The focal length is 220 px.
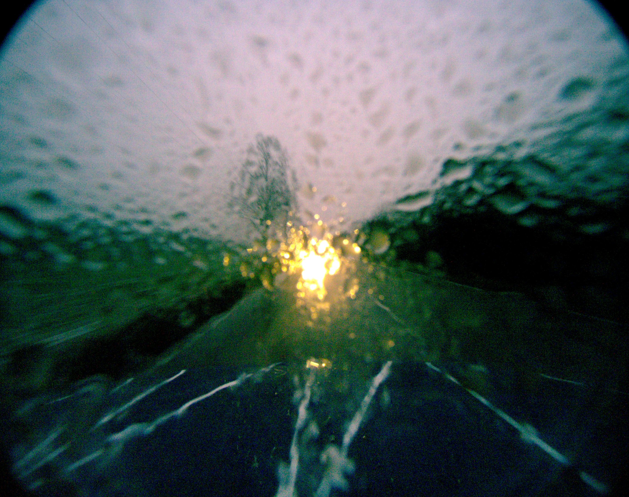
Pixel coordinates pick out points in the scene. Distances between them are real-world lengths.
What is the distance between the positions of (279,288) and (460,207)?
17464 mm

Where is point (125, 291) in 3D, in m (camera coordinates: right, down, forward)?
(-14.68, 3.10, 17.02)

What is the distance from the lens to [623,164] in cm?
991

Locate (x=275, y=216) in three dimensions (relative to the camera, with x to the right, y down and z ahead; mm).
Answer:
(-4284, -3639, 23350)

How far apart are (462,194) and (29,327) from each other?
2818 centimetres

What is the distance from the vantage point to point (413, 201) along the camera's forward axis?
2984cm

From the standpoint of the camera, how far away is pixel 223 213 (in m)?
22.7

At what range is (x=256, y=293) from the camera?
873 cm

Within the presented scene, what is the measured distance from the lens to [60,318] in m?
10.5

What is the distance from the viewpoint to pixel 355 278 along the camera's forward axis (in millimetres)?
12077

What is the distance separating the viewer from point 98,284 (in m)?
20.9

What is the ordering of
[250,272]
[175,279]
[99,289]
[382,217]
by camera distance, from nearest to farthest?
[99,289] < [175,279] < [250,272] < [382,217]

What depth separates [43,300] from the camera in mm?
14441

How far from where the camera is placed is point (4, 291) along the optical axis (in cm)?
1789

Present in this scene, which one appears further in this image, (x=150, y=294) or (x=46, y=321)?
(x=150, y=294)

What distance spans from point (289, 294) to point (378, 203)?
3181cm

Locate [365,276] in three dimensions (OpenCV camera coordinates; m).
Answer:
(2.78, 1.45, 12.42)

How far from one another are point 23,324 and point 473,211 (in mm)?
28193

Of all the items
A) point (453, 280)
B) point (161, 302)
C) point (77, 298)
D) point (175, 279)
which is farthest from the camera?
point (175, 279)

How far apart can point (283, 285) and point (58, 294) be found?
1867 centimetres

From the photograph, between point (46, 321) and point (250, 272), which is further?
point (250, 272)

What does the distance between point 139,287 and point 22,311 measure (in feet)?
24.3

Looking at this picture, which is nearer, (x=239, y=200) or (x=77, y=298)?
(x=77, y=298)
